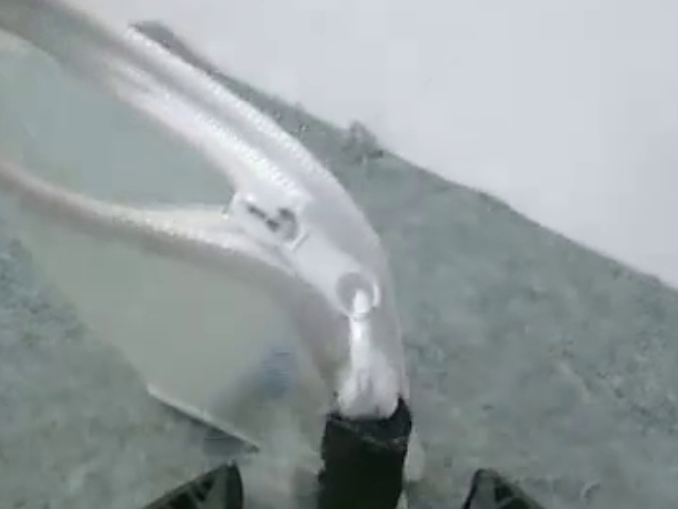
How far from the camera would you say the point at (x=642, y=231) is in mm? The camera is 443 millimetres from the point at (x=642, y=231).
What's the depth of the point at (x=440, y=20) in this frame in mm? It's roughly 490 millimetres from the lens.
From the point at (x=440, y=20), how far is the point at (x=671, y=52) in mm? Estimated: 130 millimetres.
